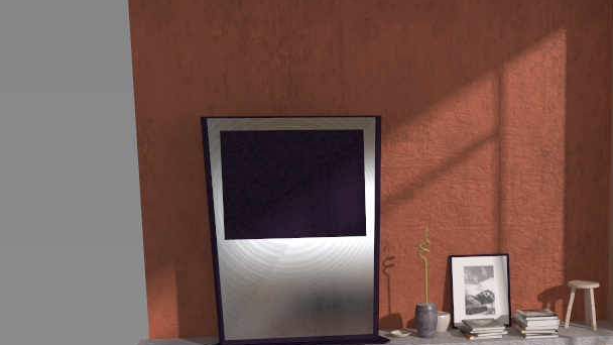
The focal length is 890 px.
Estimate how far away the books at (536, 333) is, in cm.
658.4
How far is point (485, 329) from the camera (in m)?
6.523
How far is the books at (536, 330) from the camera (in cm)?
655.8
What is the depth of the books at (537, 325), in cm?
657.3
